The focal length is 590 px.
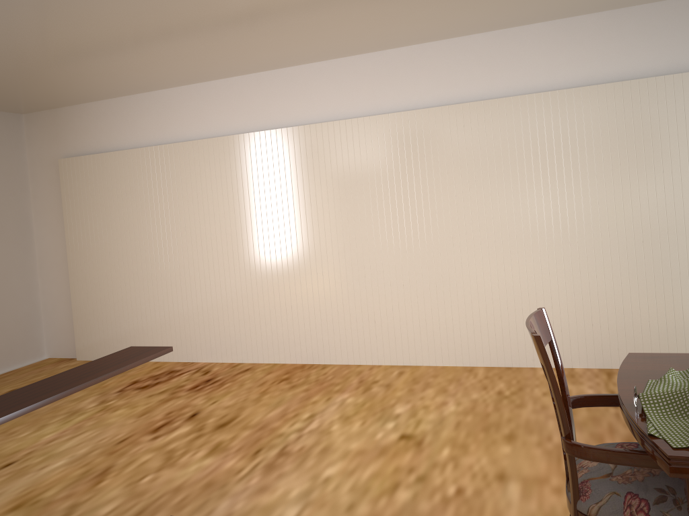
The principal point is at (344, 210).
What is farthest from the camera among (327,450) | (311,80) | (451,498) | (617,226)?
(311,80)

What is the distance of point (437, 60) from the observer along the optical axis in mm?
4482

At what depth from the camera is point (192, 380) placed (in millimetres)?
4689

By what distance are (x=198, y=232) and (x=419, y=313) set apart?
6.71ft

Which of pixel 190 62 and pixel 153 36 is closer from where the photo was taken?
pixel 153 36

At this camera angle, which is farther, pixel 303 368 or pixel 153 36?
pixel 303 368

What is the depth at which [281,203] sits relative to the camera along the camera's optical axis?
491 centimetres

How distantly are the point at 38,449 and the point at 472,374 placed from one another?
9.24 feet

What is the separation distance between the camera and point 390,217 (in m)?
4.59

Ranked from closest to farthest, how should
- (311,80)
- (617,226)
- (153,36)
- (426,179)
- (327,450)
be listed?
(327,450), (153,36), (617,226), (426,179), (311,80)

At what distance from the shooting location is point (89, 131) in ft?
18.5

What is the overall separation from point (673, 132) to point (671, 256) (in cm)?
82

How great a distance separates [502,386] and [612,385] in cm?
67

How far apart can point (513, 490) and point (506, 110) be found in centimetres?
260

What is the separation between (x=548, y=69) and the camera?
13.8ft

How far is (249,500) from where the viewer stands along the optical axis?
2666 millimetres

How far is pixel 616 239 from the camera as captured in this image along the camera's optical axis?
4.04 metres

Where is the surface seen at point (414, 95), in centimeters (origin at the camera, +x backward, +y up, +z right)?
(-456, 89, 53)

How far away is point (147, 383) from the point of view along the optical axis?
470 centimetres

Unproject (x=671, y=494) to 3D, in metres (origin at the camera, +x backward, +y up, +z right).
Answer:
(-1.34, -0.64, 0.74)

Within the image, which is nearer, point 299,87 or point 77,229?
point 299,87

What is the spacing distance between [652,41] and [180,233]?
3.97m

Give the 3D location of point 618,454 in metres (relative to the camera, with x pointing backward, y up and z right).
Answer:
(-1.32, -0.54, 0.61)
